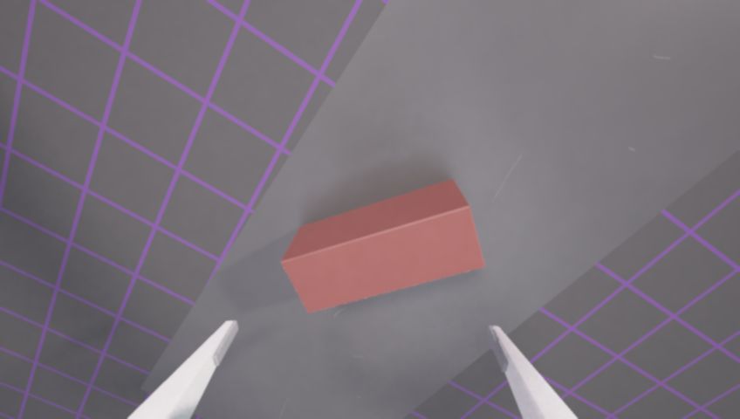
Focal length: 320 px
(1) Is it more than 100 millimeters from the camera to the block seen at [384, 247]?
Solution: yes
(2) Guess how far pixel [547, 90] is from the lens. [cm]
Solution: around 17.4 centimeters
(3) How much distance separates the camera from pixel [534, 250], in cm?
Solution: around 21.3 centimeters
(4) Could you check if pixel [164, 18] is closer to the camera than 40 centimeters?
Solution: yes
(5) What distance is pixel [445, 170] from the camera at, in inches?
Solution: around 7.7 inches
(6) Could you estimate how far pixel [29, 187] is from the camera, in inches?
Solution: around 8.4 inches
